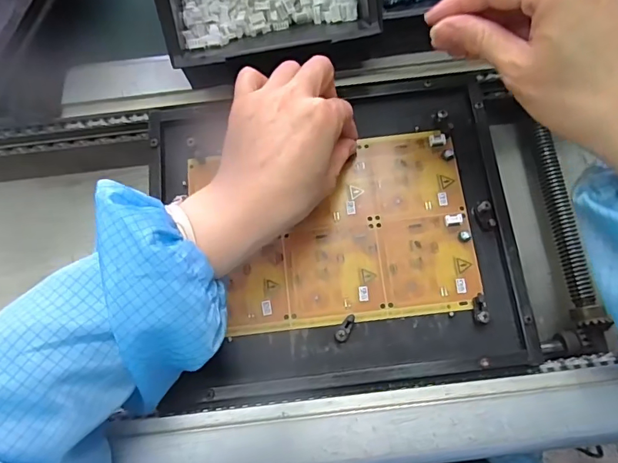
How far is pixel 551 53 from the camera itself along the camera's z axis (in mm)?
231

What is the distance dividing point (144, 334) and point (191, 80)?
0.664 feet

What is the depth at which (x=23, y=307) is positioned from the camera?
235 millimetres

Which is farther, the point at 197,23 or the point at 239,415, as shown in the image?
the point at 197,23

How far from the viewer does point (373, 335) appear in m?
0.331

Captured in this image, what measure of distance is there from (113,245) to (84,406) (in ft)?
0.274

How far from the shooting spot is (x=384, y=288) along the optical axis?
1.113 feet

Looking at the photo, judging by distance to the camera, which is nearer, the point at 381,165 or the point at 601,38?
the point at 601,38

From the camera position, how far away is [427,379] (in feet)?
1.059

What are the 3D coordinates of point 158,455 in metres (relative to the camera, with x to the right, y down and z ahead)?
(-0.101, 0.150, 0.309)

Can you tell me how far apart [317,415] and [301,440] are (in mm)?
19

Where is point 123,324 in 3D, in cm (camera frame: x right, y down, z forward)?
(-9.2, 4.6, 23.0)

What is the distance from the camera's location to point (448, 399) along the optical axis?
0.311 m

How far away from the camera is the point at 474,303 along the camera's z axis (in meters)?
0.329

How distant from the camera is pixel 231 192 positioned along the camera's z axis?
10.53 inches

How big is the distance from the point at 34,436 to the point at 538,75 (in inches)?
12.12

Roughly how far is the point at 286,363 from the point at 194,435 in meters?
0.078

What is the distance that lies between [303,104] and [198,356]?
0.159 metres

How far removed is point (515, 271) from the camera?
331 millimetres

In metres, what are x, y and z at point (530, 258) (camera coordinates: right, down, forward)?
(0.216, 0.027, 0.445)

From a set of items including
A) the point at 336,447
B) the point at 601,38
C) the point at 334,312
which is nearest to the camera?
the point at 601,38

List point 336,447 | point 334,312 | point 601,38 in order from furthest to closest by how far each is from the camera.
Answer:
point 334,312 > point 336,447 > point 601,38

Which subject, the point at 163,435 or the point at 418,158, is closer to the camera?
the point at 163,435
